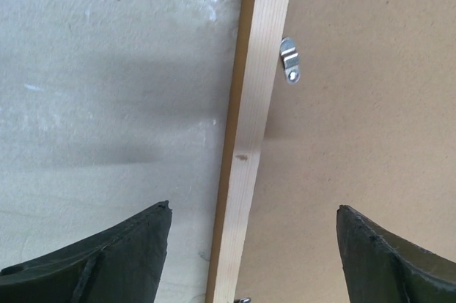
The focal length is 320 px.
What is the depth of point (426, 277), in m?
0.067
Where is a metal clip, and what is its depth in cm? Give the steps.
Position in the image: (288, 53)
Edge pixels: (285, 38), (296, 82)
Size in the image = sqrt((296 - 285)^2 + (82 - 38)^2) = 45 px
Physical size ≈ 2.4 cm
Distance = focal length * physical size / size in the image = 320 * 2.4 / 45 = 17.1 cm
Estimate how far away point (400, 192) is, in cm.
25.0
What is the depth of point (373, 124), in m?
0.205
